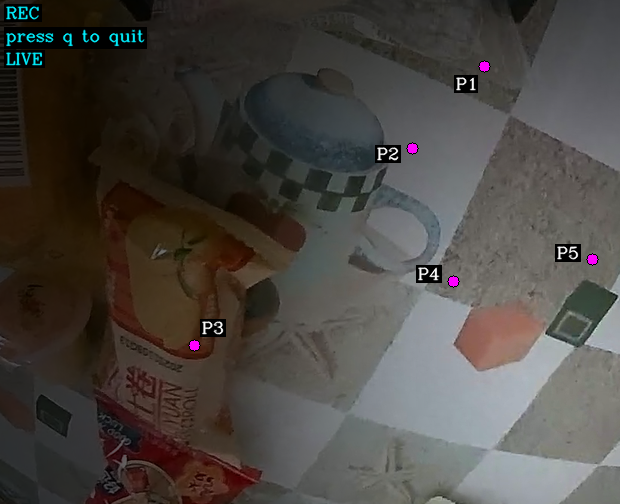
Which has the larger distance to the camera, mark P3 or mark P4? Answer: mark P4
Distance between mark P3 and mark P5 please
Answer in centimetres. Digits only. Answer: 12.8
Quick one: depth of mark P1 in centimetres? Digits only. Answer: 11.7
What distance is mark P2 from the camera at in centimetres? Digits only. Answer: 13.0
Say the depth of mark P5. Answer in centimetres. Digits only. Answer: 13.7
